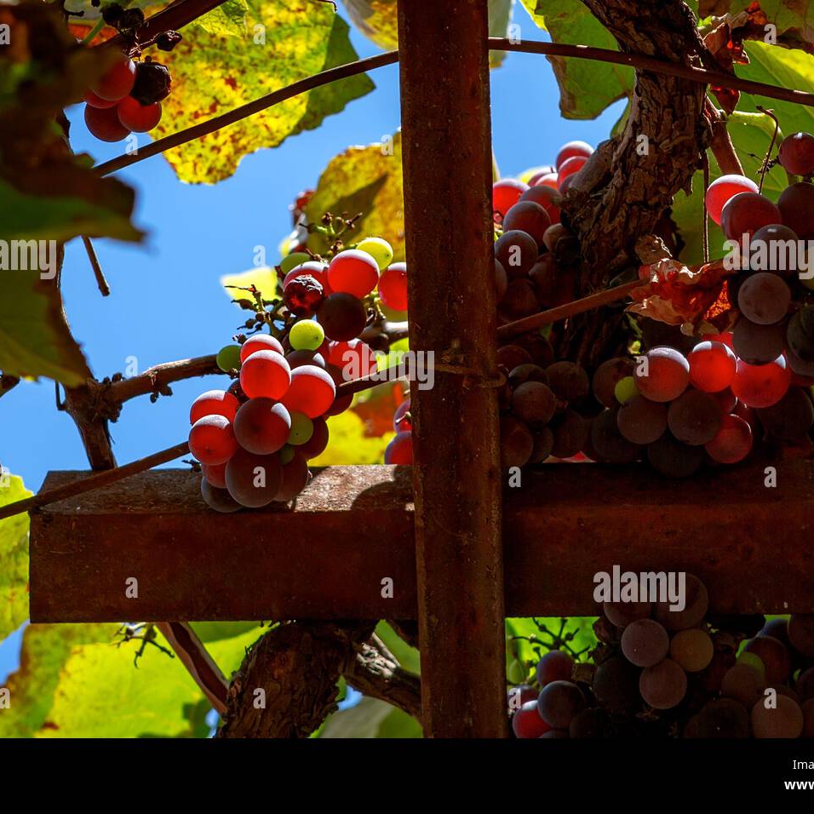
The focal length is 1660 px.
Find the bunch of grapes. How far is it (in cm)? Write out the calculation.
Pixel: (295, 379)
Opposite edges: (214, 507), (381, 239)
Size in pixels = √((381 - 214)² + (507 - 239)²) = 316 px
Physical size ≈ 11.1 cm
Distance = focal length × physical size / size in pixels = 1660 × 11.1 / 316 = 58.3 cm
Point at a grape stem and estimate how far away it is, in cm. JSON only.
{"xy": [84, 485], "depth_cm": 59.6}
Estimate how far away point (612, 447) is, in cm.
59.8
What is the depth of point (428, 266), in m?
0.546
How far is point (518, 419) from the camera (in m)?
0.584
